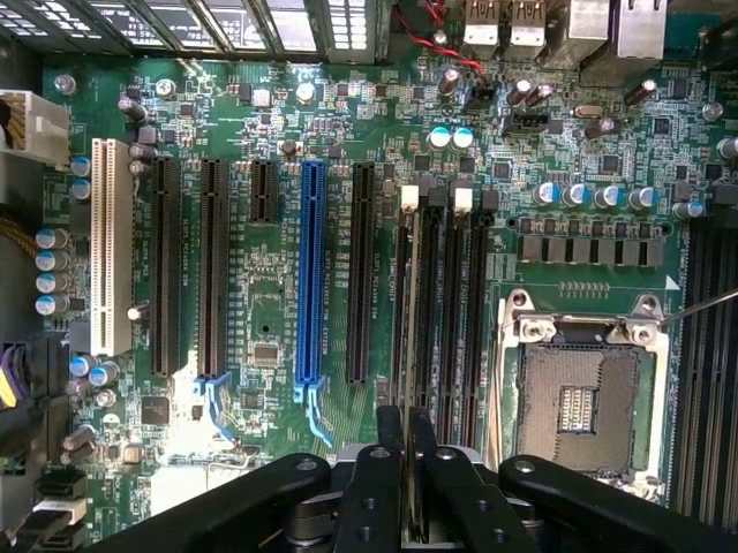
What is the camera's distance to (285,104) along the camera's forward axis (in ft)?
0.621

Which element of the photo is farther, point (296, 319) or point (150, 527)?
point (296, 319)

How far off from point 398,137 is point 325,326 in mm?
86

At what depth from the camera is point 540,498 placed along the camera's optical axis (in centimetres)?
9.3

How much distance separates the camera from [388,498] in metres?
0.087

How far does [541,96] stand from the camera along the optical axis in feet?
0.585

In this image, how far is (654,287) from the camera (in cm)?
19.3

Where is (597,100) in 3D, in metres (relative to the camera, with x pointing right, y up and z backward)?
(0.097, 0.076, -0.189)

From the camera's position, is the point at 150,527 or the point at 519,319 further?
the point at 519,319

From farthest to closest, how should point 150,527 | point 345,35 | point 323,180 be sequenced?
1. point 323,180
2. point 345,35
3. point 150,527

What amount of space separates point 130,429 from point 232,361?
55 mm

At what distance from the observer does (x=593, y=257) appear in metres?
0.187

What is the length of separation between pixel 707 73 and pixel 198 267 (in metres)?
0.229

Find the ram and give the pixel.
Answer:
(407, 345)

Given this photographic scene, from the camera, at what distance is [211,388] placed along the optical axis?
7.11 inches

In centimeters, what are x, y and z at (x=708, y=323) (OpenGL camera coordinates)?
(14.7, -1.8, -19.4)

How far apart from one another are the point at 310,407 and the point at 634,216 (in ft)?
0.517

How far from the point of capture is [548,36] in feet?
0.576
